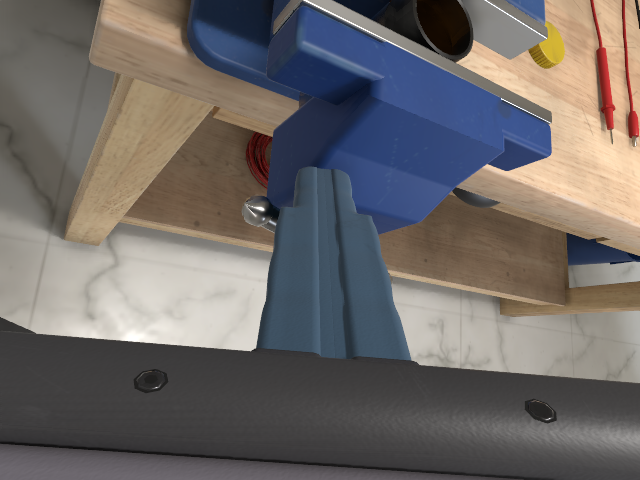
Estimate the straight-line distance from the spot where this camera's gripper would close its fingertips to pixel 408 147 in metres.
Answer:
0.043

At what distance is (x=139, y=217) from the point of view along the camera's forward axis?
0.873m

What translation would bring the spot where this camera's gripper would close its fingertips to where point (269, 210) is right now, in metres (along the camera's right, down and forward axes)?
(-0.020, 0.008, -0.019)

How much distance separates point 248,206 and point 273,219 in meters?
0.013

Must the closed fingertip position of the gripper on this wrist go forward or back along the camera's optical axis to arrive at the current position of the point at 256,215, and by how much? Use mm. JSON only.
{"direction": "back", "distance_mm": 22}

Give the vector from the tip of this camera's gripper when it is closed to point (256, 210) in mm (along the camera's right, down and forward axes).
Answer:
(-24, 8, -23)

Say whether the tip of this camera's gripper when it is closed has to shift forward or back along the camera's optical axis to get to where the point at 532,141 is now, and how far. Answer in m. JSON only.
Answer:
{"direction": "forward", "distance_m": 0.022}

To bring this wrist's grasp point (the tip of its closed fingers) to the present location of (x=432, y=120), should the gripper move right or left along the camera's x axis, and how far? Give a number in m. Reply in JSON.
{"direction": "right", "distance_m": 0.045}

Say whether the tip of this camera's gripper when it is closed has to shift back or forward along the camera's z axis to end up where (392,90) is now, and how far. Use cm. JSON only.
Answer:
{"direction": "back", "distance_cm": 2.0}

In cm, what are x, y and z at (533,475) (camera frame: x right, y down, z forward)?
(2.9, 3.2, 6.5)

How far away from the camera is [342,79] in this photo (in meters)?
0.186

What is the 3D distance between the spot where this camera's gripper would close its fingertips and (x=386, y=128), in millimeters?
39

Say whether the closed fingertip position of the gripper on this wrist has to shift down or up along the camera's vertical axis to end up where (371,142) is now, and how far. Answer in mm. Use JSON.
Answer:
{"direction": "up", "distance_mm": 22}

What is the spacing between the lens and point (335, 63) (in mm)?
177

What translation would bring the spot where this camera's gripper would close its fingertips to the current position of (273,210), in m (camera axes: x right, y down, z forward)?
(-0.019, 0.007, -0.015)

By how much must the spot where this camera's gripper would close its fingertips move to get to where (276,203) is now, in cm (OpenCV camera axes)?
(-2.2, 0.1, 3.8)

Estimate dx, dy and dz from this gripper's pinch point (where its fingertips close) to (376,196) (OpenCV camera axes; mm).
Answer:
(27, -2, 27)

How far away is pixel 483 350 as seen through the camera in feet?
5.297
